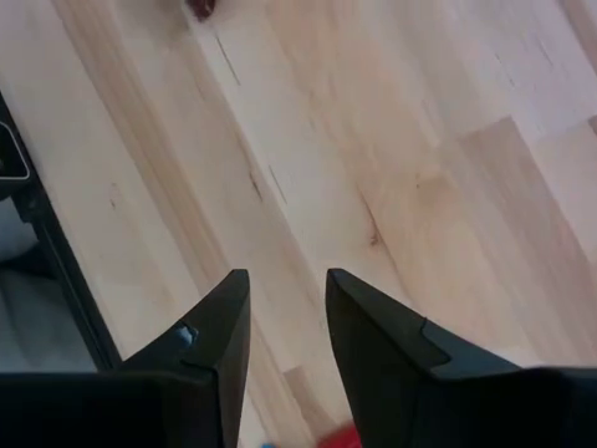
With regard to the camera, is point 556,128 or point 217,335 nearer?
point 217,335

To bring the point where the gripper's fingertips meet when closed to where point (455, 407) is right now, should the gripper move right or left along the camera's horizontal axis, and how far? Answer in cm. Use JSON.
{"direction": "right", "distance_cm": 2.0}

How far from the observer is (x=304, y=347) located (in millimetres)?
245

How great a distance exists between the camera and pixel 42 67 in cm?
25.6

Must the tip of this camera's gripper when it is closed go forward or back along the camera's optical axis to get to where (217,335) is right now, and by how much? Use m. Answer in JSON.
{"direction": "back", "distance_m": 0.042}

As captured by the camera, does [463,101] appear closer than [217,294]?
No

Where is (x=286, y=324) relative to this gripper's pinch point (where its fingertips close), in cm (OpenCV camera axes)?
(-0.7, 4.2, 13.6)

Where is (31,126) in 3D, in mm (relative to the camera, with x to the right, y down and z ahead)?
(-182, -67, 259)

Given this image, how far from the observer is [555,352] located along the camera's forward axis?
0.750ft

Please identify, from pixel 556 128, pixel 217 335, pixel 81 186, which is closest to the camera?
pixel 217 335

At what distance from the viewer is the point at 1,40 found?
0.26 meters

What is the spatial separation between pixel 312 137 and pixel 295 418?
0.556 feet

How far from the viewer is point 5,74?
0.26 meters

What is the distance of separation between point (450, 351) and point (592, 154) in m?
0.21

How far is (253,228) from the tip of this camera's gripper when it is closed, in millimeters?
139

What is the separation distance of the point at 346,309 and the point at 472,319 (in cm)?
16.9

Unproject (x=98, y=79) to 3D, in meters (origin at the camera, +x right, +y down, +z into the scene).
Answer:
(-0.130, -0.095, 0.251)

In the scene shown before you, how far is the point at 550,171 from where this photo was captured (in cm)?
22.4

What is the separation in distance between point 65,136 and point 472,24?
0.26m

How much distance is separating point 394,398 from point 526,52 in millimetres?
219

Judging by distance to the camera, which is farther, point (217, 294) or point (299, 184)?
point (299, 184)

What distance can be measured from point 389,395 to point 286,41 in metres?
0.21

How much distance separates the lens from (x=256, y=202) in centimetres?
24.4

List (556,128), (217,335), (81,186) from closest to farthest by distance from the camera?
(217,335) < (556,128) < (81,186)

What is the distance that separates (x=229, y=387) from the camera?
70 millimetres

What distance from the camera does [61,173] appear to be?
25.8 centimetres

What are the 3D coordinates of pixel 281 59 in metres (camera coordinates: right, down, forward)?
(-0.010, -0.097, 0.237)
